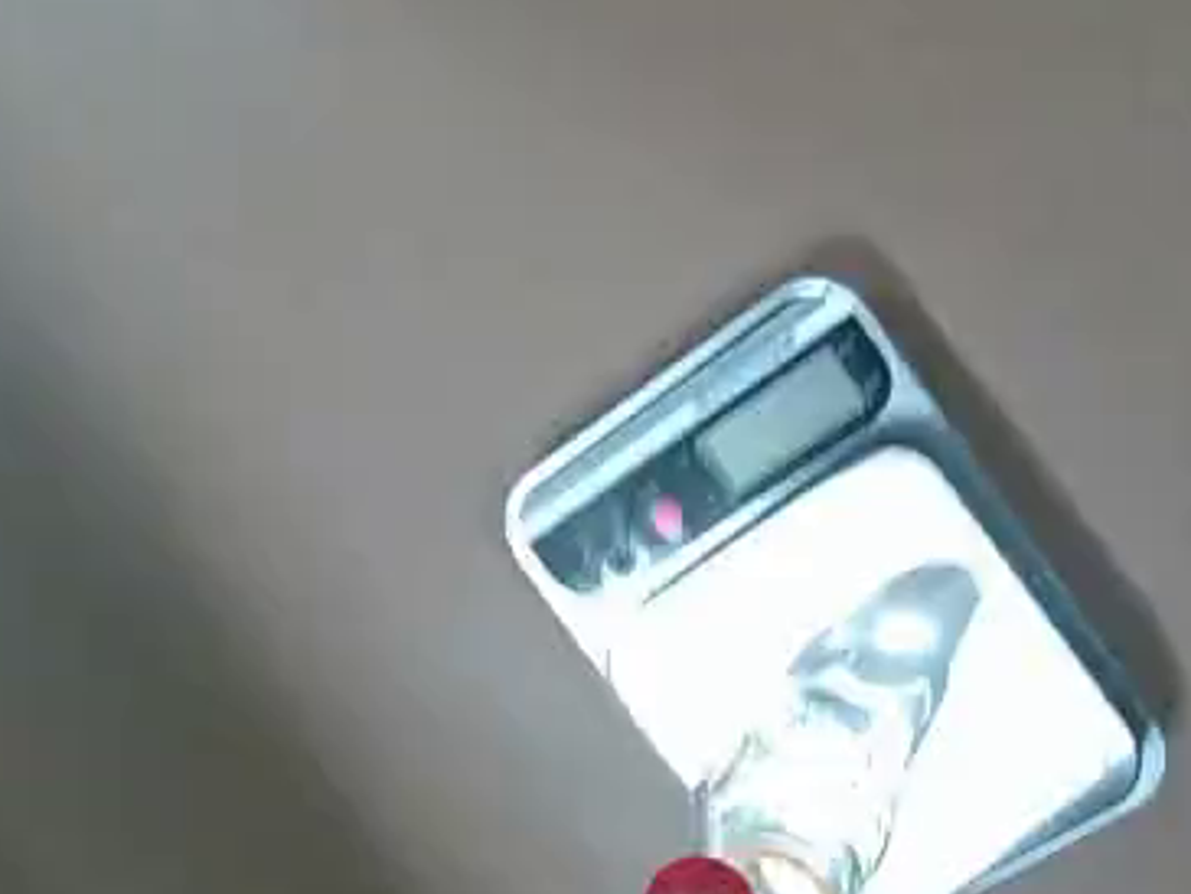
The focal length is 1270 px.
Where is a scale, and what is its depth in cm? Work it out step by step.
Pixel: (885, 706)
Opposite edges: (667, 365), (996, 883)
Size in pixels = √((996 − 667)² + (883 − 365)²) = 614 px
True size ≈ 20.5 cm
Distance from the camera = focal length × true size / size in pixels = 1270 × 20.5 / 614 = 42.4 cm
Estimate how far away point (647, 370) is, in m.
0.428
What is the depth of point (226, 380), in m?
0.459
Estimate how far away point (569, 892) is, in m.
0.488
